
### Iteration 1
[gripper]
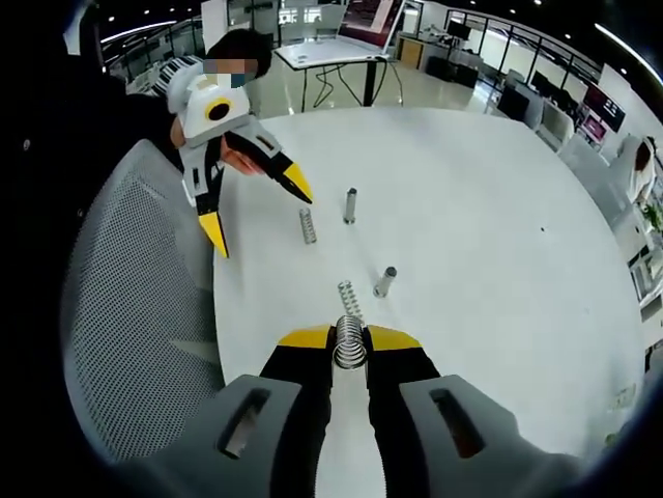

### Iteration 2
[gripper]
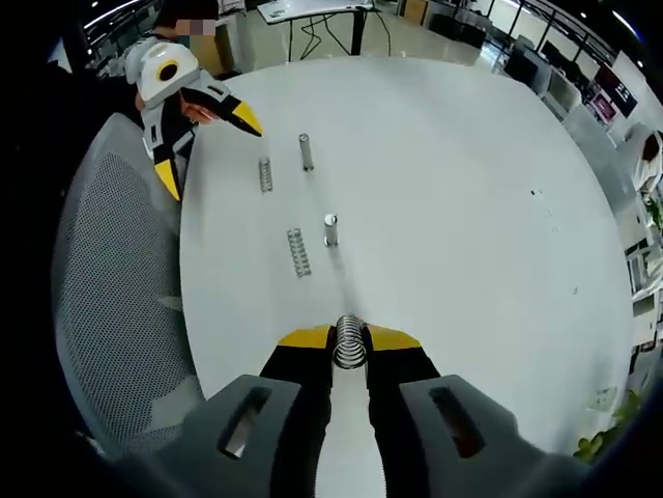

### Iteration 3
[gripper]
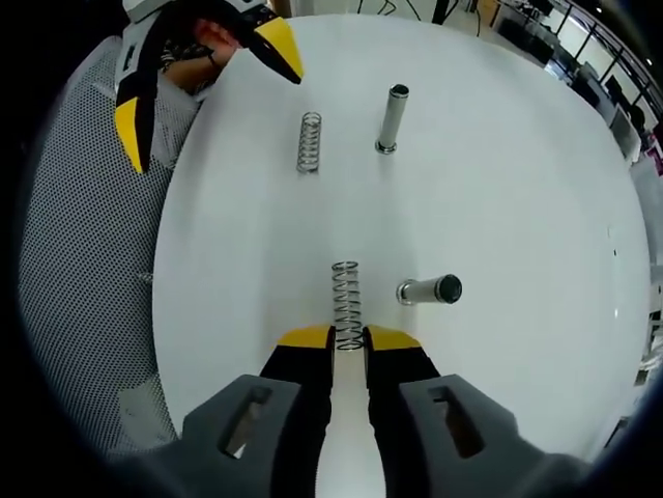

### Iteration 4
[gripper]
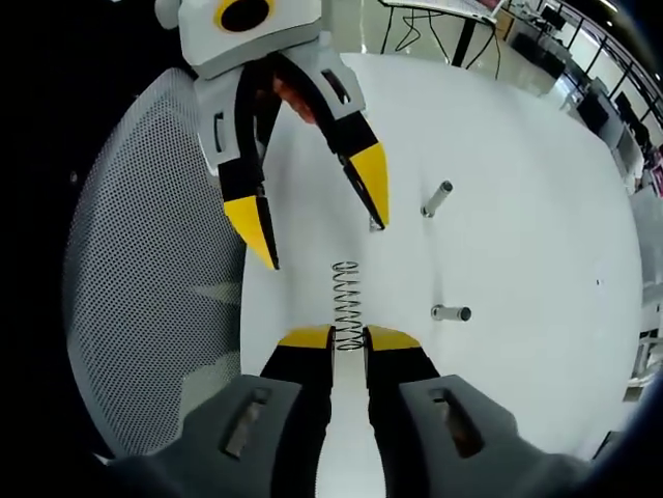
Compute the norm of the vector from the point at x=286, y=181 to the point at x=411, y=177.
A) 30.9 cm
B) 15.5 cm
B)
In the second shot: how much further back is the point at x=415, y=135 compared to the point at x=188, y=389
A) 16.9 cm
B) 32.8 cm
A)
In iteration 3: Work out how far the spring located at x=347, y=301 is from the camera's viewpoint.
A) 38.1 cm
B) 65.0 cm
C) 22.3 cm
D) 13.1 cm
D)
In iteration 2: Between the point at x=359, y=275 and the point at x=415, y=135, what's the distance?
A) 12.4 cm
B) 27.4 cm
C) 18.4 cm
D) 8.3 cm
B)
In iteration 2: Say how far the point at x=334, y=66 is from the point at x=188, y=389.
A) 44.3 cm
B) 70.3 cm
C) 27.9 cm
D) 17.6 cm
B)
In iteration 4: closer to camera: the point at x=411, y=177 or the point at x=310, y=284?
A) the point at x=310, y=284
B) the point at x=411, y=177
A)
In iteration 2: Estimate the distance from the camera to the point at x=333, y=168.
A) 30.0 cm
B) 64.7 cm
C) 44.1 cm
A)
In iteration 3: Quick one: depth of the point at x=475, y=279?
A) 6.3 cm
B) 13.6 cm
B)
